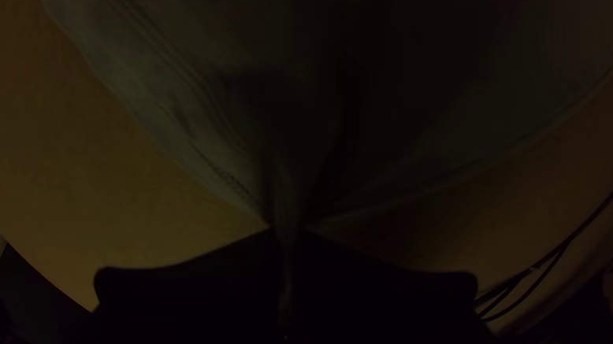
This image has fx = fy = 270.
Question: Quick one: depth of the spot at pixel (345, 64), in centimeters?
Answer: 6.9 cm

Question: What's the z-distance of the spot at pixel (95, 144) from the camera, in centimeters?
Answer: 9.1 cm

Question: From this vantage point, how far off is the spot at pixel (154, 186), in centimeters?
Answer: 10.5 cm

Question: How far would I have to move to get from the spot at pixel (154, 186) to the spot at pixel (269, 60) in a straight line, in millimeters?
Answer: 77 mm

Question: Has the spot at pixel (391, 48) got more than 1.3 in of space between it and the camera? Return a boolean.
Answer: true

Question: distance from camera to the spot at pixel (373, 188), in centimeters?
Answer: 9.4 cm

